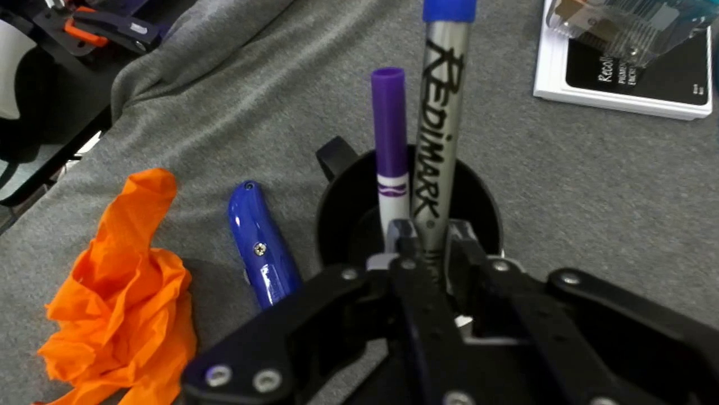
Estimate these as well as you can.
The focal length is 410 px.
From the camera's viewpoint, is the spot at <560, 174> closer in than the spot at <134, 260>? Nope
From the camera's viewpoint, is the purple marker seen at <390, 124> closer in than the spot at <36, 76>? Yep
From the camera's viewpoint, is the silver pen seen at <440, 120> closer in than the spot at <569, 65>? Yep
From the camera's viewpoint, is the spot at <505, 225> closer in than the spot at <87, 116>? Yep
distance from camera to the spot at <224, 113>? About 35.3 cm
Now find how far the silver pen seen at <440, 120> is from the purple marker seen at <390, 124>. About 3.1 cm
